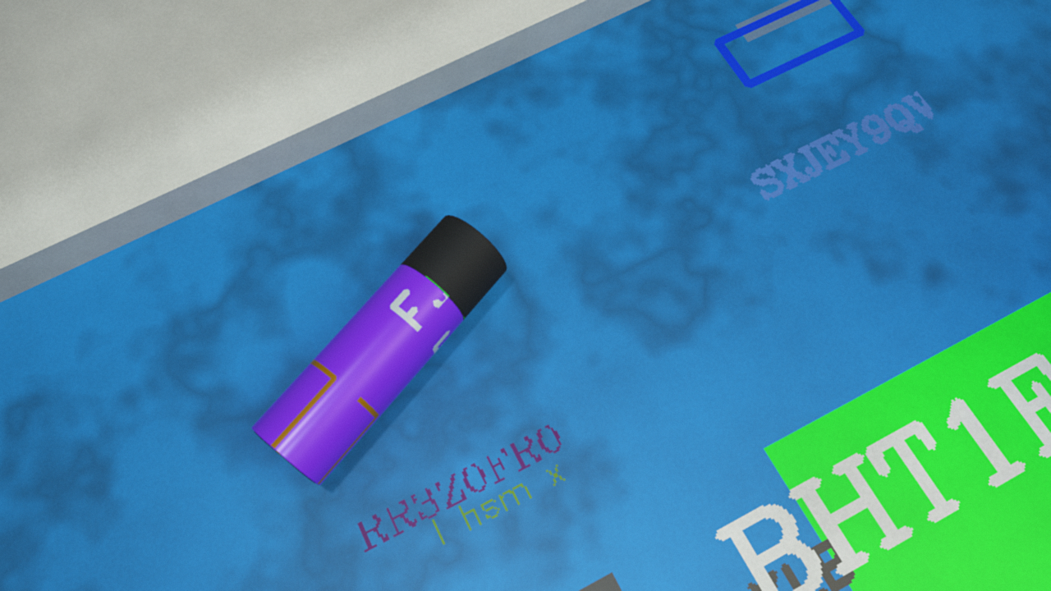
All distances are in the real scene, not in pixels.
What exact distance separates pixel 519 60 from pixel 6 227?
0.476ft

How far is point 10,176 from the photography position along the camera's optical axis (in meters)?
0.23

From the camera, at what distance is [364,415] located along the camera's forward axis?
0.661 feet

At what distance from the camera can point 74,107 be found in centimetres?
23.7

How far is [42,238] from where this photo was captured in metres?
0.22

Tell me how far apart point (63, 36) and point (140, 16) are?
0.072 feet

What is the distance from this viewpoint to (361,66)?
0.24 m

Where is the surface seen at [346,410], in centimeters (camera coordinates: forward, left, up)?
(19.8, 4.1, -2.6)

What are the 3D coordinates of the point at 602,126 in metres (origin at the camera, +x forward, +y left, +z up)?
(0.246, -0.022, 0.048)

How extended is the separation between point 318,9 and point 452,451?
0.13 meters

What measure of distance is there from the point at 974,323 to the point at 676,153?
0.09m

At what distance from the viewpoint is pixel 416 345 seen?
0.675ft

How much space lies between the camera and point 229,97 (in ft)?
0.78

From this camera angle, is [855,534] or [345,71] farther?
[345,71]

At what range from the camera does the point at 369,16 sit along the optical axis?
24.6 cm

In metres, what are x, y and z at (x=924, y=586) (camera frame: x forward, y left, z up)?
(0.199, -0.092, -0.067)

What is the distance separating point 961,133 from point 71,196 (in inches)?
9.53

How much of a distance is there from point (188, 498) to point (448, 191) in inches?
4.06

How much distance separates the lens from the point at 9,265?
22.1 centimetres

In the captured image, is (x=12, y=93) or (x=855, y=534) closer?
(x=855, y=534)
